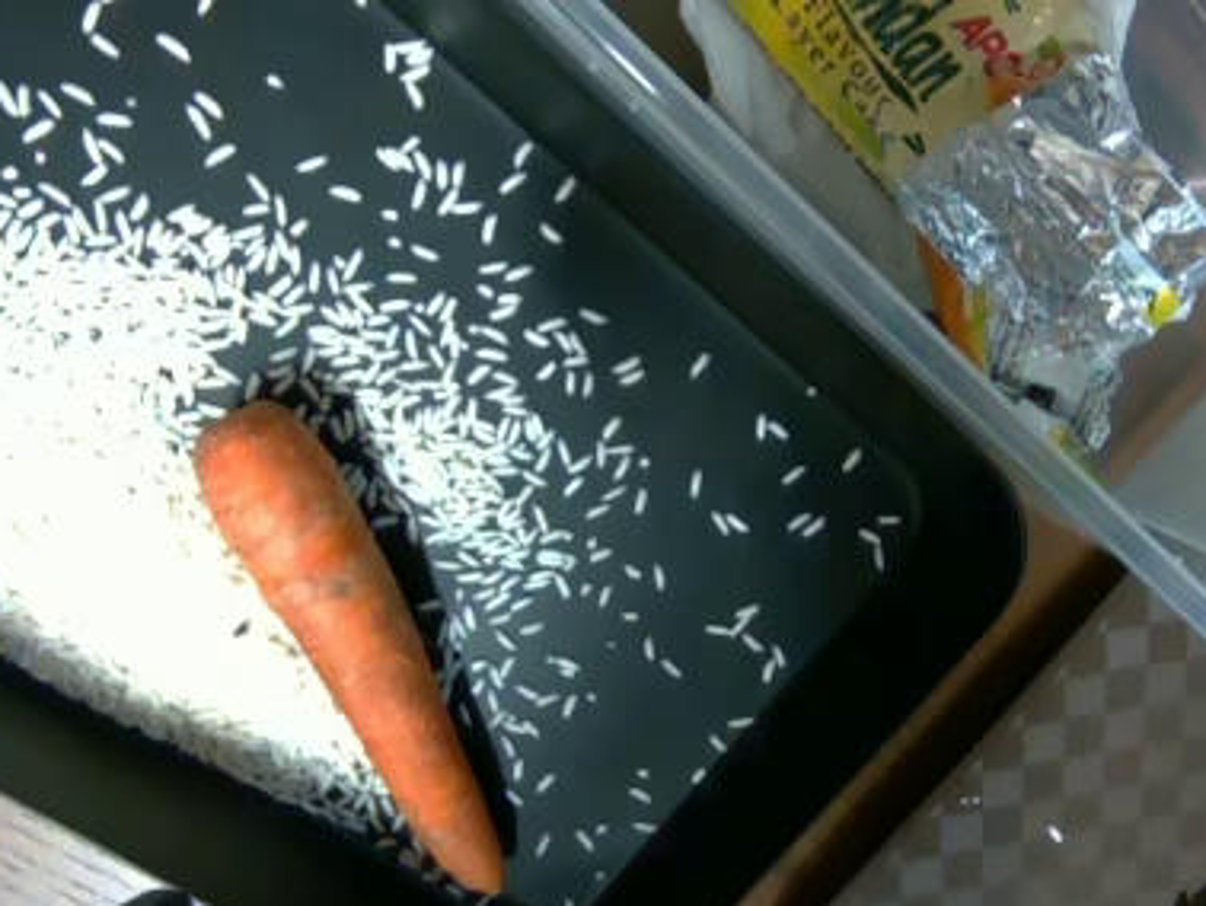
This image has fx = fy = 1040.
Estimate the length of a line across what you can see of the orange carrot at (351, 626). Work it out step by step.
True span ≈ 13.2 cm
Edges: (232, 416), (499, 884)
Apparent span = sqrt((499 - 232)^2 + (884 - 416)^2) = 539 px
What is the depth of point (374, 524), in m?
0.249
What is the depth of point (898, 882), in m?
0.304
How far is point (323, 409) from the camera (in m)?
0.240
